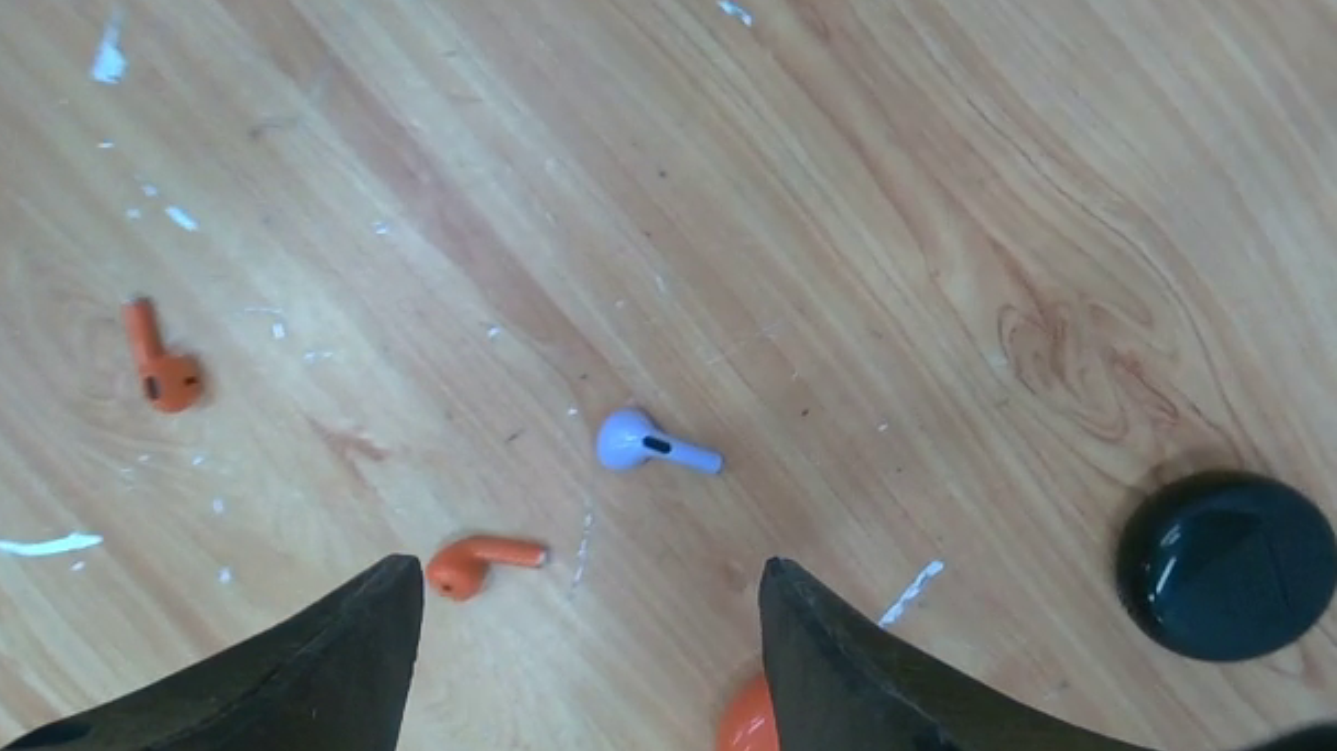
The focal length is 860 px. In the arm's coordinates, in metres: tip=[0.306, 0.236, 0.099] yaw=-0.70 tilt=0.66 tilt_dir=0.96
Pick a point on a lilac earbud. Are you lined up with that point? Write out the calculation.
Lilac earbud: at (628, 439)
Going straight down, the gripper lands at: (625, 474)
Error right in the image ≈ 0.002 m
Error up in the image ≈ 0.012 m
Image right, in the arm's axes = (cos(yaw), sin(yaw)) = (cos(-0.70), sin(-0.70)) = (0.765, -0.644)
Image up, in the arm's axes = (-sin(yaw), cos(yaw)) = (0.644, 0.765)
Move = error right · image right + error up · image up = 0.002 · (0.765, -0.644) + 0.012 · (0.644, 0.765) = (0.009, 0.008) m
Goal = tip + move = (0.306, 0.236) + (0.009, 0.008) = (0.315, 0.244) m
Length of the move = √(0.009² + 0.008²) = 0.012 m
Lined up (within 0.02 m)? 0.012 < 0.02, so yes
